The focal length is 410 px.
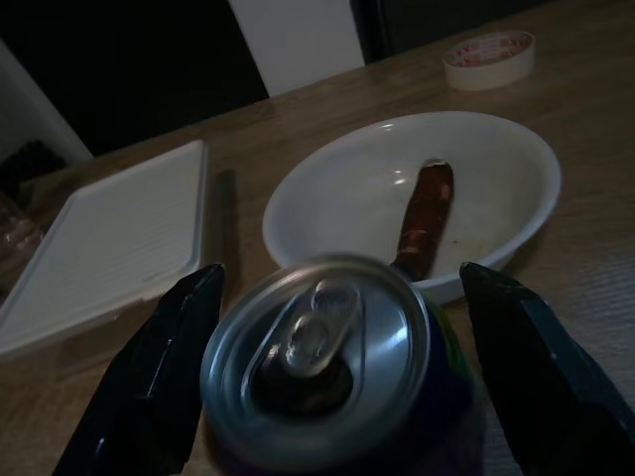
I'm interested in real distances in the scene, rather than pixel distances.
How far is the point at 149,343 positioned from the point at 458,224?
22.9 centimetres

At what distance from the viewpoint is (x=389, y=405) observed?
0.07 metres

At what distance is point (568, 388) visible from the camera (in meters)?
0.06

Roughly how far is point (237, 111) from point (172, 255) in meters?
0.43

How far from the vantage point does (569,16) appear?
485 millimetres

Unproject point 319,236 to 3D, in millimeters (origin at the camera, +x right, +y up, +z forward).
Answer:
(-1, 0, 282)

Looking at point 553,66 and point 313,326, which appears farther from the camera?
point 553,66

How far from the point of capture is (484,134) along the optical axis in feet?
0.84

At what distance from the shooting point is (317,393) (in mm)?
69

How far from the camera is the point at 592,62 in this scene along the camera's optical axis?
381 mm

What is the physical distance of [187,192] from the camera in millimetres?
343

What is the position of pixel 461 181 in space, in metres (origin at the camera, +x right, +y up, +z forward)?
(0.096, 0.037, 0.276)

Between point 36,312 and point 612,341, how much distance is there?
0.34 metres

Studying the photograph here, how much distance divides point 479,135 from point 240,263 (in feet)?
0.65

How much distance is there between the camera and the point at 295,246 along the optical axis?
0.847 ft

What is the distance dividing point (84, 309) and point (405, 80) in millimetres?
433

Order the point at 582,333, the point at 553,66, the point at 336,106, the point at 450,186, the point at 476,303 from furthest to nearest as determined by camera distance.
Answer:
the point at 336,106 > the point at 553,66 > the point at 450,186 > the point at 582,333 > the point at 476,303

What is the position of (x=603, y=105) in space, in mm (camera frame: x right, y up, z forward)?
(226, 105, 322)

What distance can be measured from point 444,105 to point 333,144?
0.579ft

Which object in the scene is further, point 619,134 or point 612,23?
point 612,23

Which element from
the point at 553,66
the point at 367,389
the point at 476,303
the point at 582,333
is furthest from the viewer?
the point at 553,66

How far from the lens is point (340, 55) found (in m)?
0.60

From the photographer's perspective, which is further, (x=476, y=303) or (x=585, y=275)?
(x=585, y=275)
